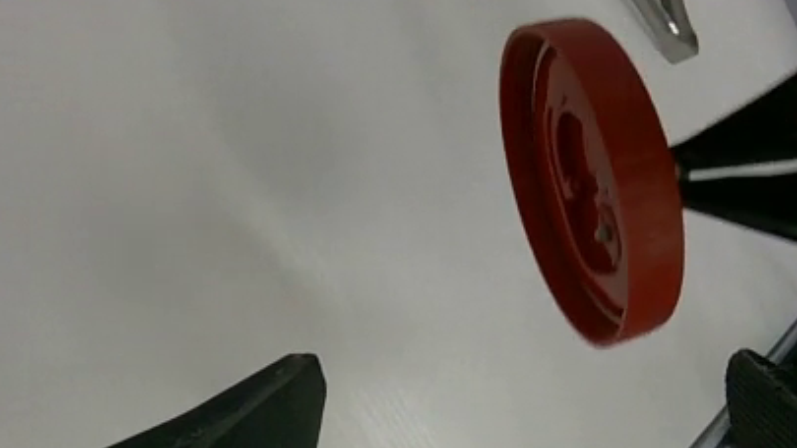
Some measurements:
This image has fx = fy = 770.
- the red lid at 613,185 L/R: right
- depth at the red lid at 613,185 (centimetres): 22
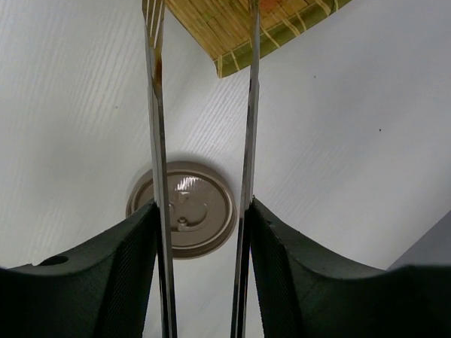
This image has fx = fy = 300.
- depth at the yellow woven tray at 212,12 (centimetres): 22
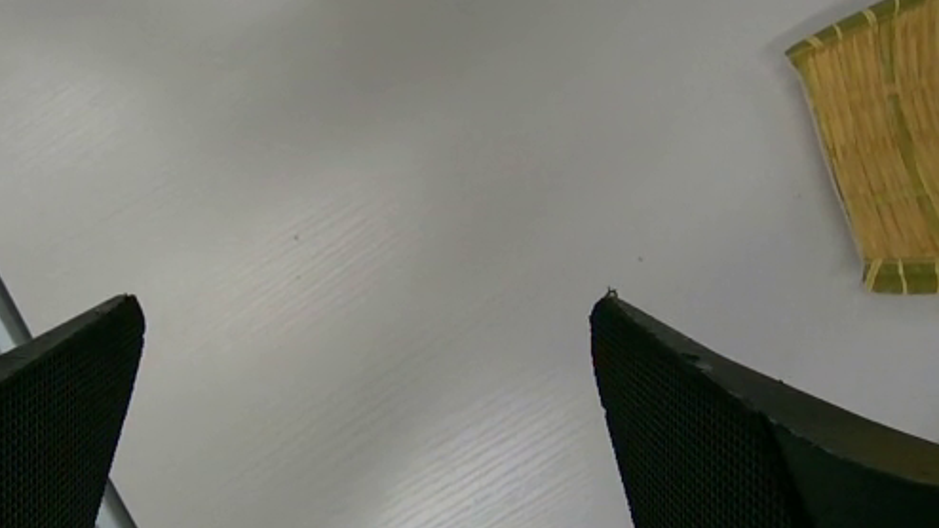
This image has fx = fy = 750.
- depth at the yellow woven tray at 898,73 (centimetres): 37
